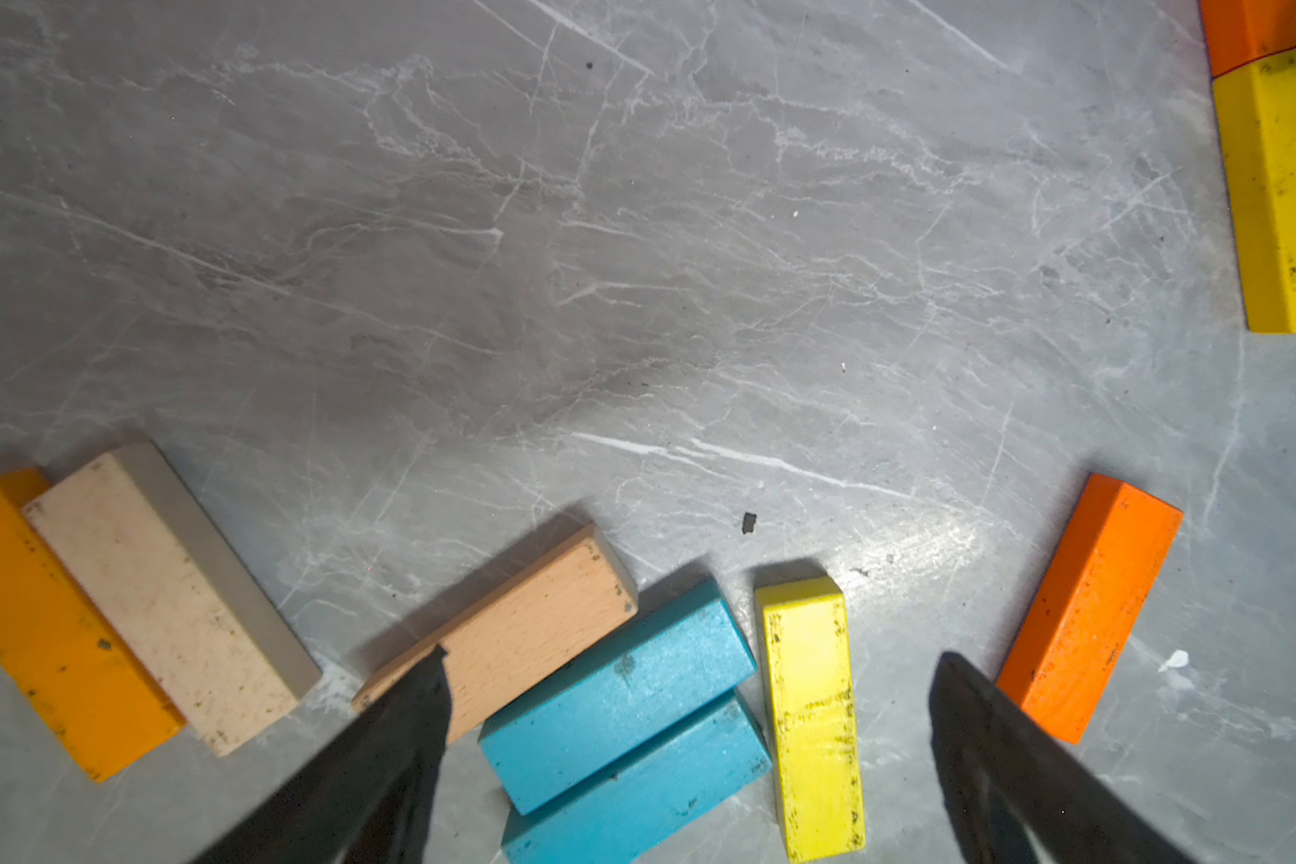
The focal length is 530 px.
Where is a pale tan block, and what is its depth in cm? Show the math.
Position in the image: (118, 519)
Opposite edges: (81, 469), (272, 722)
Span in the image = √((272 - 81)² + (722 - 469)²) = 317 px
Physical span ≈ 8.8 cm
Distance from the camera = focal length × physical span / span in the image = 530 × 8.8 / 317 = 14.7 cm
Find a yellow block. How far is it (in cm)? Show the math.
Position in the image: (802, 611)
Opposite edges: (772, 724), (854, 715)
Span in the image = √((854 - 772)² + (724 - 715)²) = 82 px
Physical span ≈ 2.9 cm
Distance from the camera = focal length × physical span / span in the image = 530 × 2.9 / 82 = 18.7 cm
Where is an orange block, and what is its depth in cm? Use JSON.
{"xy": [1120, 533], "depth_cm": 18.8}
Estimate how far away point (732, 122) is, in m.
0.18
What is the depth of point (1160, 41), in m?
0.19
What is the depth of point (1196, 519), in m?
0.21
